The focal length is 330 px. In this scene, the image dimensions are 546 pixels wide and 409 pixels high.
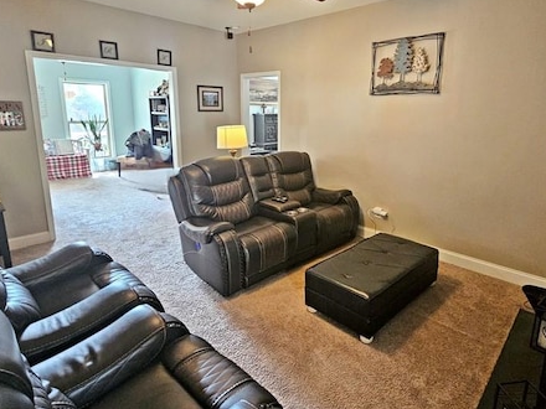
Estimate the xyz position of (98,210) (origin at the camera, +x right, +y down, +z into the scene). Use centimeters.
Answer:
(-252, 4, 528)

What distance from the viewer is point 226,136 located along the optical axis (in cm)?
429

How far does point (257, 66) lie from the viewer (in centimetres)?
486

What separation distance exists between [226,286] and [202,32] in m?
3.72

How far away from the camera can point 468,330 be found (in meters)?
2.29

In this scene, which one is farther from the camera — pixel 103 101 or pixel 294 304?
pixel 103 101

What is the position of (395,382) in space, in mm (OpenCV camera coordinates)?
(709, 1002, 1937)

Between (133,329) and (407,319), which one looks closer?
(133,329)

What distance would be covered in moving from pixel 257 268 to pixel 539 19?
3051 mm

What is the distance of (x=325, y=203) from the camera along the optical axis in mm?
3837

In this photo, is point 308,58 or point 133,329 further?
point 308,58

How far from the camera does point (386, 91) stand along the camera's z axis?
134 inches

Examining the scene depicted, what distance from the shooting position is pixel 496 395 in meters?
1.46

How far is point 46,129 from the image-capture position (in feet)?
27.3

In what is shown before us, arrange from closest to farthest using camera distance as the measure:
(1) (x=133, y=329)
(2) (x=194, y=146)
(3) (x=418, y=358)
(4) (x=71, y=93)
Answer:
1. (1) (x=133, y=329)
2. (3) (x=418, y=358)
3. (2) (x=194, y=146)
4. (4) (x=71, y=93)

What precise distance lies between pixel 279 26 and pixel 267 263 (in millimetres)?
3230

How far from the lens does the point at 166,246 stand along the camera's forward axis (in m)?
3.92

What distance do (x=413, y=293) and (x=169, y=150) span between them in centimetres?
705

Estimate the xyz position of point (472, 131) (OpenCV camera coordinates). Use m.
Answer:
(1.85, -0.68, 2.86)

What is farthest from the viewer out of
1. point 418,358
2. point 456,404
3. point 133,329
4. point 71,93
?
point 71,93

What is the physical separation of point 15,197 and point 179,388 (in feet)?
11.5

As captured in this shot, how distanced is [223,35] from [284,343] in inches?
174

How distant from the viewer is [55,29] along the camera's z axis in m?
3.65
